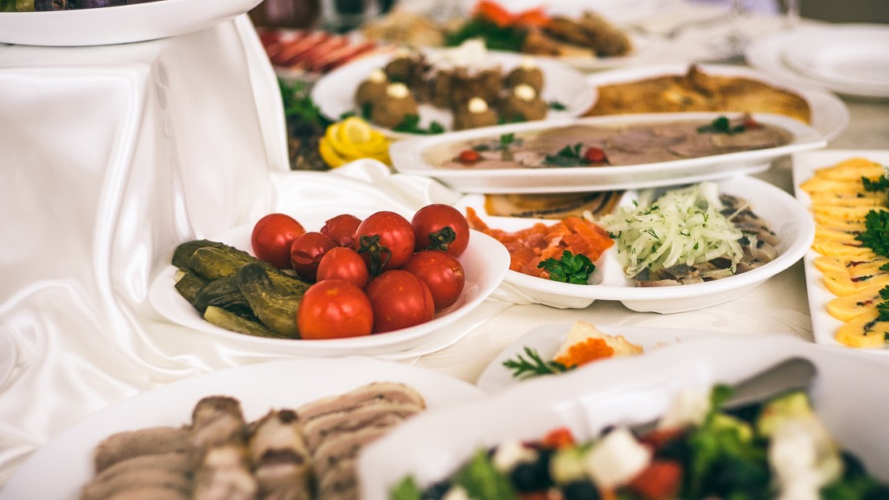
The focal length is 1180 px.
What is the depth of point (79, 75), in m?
0.78
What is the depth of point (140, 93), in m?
0.78
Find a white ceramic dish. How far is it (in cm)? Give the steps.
Position in the image: (174, 408)
Edges: (4, 488), (475, 388)
Apparent size = √((475 - 4)² + (488 - 388)²) = 481 px
Physical size ≈ 28.7 cm
Distance = focal length × physical size / apparent size = 1180 × 28.7 / 481 = 70.4 cm
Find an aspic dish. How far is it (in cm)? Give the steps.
Position in the image: (601, 153)
Edges: (394, 166), (822, 139)
Apparent size = √((822 - 394)² + (166 - 139)²) = 429 px
Physical size ≈ 35.1 cm
Distance = focal length × physical size / apparent size = 1180 × 35.1 / 429 = 96.5 cm
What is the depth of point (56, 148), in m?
0.79
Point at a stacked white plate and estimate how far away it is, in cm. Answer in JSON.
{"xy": [859, 58], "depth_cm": 128.0}
